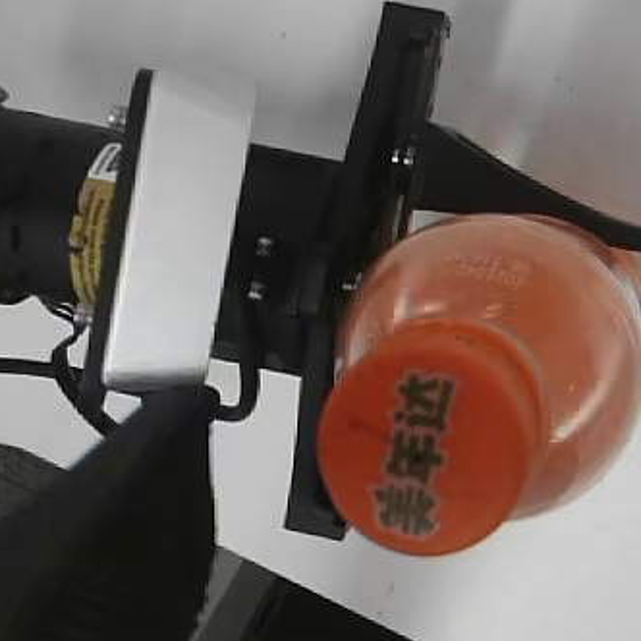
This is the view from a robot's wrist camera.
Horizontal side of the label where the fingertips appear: right
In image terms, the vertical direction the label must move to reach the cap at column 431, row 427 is down.
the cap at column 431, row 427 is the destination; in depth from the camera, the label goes closer
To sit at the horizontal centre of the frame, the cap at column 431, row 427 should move left.
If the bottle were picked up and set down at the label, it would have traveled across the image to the left.
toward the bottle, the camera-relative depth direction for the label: closer
